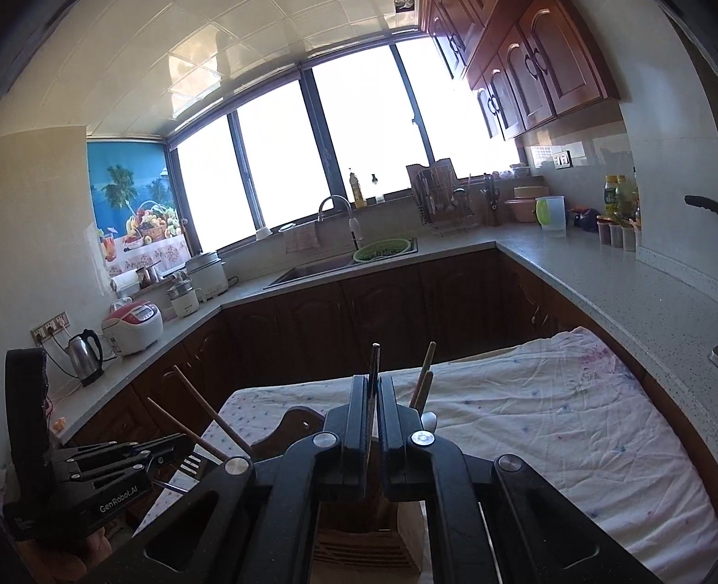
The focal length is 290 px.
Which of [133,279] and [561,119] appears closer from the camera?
[561,119]

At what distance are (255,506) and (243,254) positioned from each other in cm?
212.0

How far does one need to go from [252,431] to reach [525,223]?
1.531 metres

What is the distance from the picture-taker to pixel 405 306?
1.282 m

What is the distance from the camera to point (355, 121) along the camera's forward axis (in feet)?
5.641

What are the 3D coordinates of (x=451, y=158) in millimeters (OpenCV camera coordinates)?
(543, -806, 1515)

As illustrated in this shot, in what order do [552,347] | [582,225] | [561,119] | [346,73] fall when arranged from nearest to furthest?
[552,347] → [561,119] → [582,225] → [346,73]

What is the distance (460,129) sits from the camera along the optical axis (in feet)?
5.268

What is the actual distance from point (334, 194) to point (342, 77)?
0.913 metres

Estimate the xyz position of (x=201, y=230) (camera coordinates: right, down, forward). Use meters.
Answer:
(-1.355, -0.542, 2.154)

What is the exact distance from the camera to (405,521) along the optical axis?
148mm

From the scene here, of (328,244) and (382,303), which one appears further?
(328,244)

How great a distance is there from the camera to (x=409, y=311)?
1.286 meters

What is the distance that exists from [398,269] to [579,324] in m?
0.827

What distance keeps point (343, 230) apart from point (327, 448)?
68.41 inches

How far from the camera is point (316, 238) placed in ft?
5.908

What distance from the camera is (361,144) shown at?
5.786 ft

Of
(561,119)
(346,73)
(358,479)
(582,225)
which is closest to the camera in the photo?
(358,479)

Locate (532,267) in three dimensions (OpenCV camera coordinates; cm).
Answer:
(50.7, -7.9, 72.6)

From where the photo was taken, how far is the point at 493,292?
1.175 meters

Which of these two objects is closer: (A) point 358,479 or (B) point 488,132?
(A) point 358,479

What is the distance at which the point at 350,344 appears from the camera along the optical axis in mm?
1393

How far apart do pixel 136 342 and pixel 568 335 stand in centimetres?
150.1
